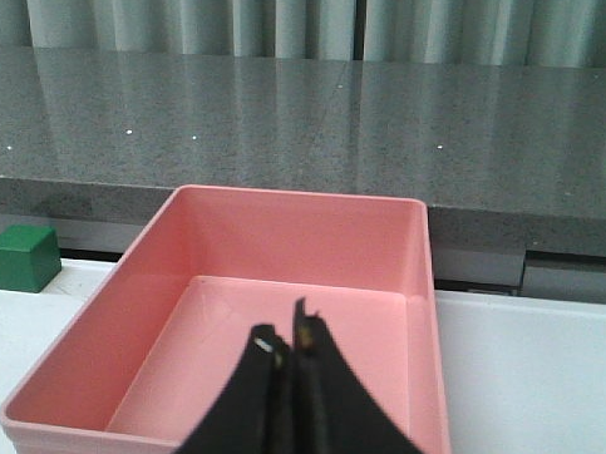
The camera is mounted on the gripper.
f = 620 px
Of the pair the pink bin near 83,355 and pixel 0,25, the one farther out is pixel 0,25.
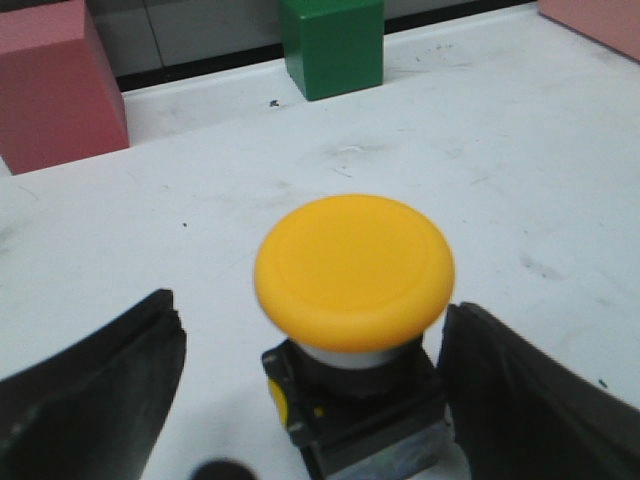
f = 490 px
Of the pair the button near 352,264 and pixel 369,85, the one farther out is pixel 369,85.
